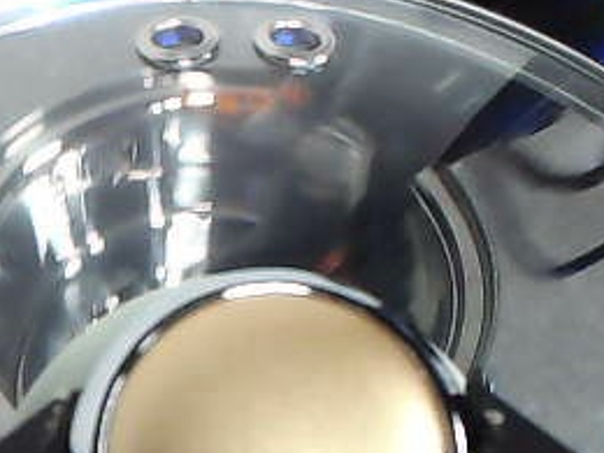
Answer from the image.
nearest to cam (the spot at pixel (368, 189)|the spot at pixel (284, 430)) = The spot at pixel (284, 430).
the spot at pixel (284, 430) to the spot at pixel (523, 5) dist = 218 millimeters.
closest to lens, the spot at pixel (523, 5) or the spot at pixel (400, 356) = The spot at pixel (400, 356).
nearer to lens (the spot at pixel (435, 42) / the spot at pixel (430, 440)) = The spot at pixel (430, 440).
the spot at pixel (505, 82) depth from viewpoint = 208 millimeters.
